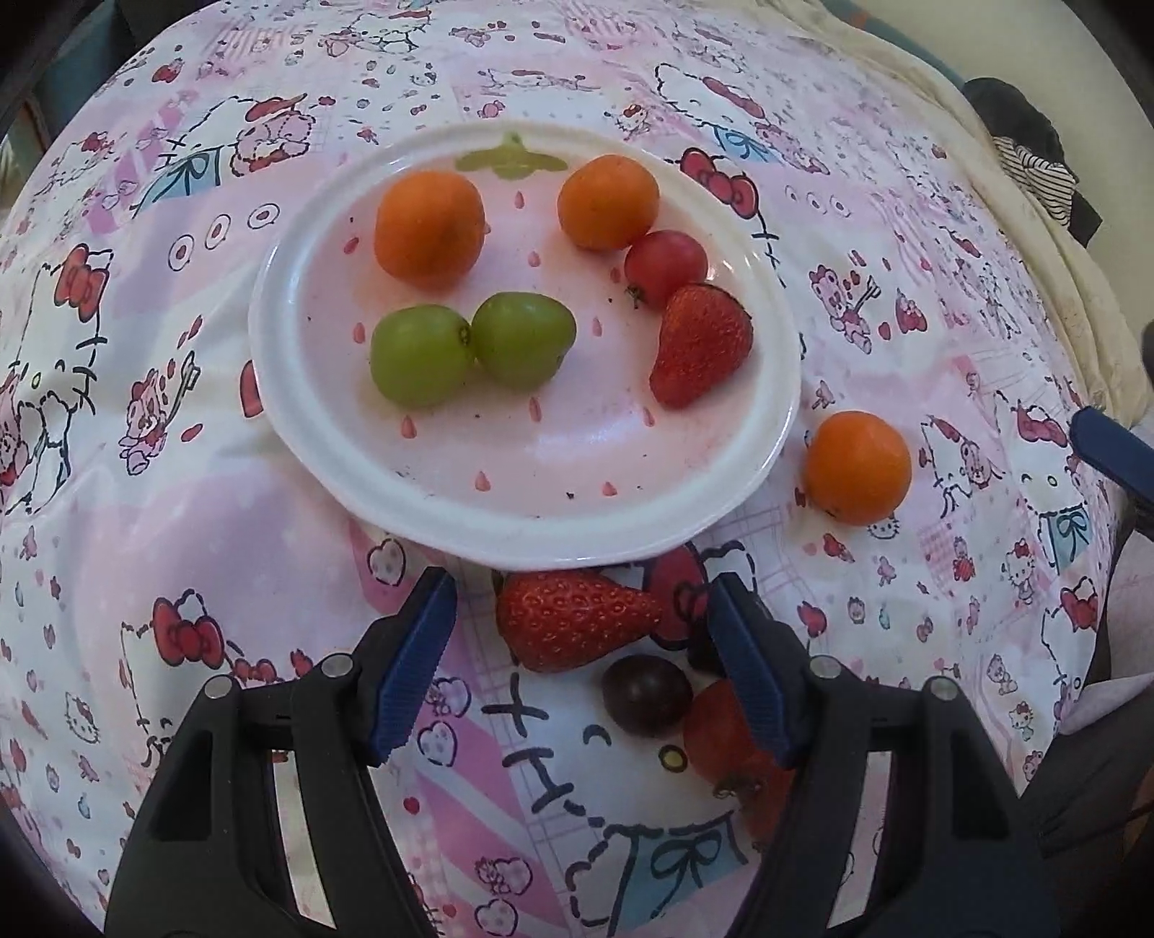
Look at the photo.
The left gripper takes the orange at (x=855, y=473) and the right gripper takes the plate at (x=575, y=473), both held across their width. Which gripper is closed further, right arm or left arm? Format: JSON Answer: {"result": "left arm"}
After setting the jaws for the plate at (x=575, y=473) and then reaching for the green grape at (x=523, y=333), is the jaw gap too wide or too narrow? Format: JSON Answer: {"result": "too wide"}
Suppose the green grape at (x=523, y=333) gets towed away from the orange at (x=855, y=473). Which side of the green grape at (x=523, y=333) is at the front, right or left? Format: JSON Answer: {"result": "left"}
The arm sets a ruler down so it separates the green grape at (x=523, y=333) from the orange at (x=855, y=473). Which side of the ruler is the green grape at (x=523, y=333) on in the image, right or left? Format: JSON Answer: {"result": "left"}
